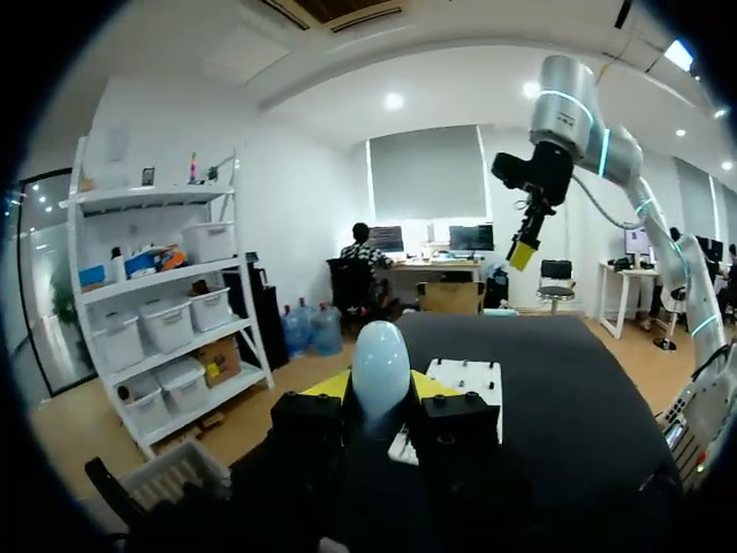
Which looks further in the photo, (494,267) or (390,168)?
(390,168)

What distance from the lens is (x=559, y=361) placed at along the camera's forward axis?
43.9 centimetres

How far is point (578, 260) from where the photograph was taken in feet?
7.34

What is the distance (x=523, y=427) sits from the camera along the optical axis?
0.28m

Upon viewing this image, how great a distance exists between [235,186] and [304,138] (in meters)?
1.54

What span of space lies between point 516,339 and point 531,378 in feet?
0.67

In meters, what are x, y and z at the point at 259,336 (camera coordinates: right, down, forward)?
(-0.850, 0.394, 1.535)

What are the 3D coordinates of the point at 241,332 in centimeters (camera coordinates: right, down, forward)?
(-104.8, 38.7, 159.1)

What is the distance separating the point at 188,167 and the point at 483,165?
3112mm

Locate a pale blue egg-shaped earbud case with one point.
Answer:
(380,363)

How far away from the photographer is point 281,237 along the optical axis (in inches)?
88.10

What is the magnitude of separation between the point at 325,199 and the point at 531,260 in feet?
8.62

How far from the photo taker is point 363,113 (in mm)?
2273

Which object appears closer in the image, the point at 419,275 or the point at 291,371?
the point at 291,371

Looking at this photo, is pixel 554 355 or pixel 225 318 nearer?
pixel 554 355

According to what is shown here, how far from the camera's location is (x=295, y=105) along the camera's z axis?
6.206ft

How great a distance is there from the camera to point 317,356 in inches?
82.84

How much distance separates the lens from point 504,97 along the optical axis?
67.72 inches
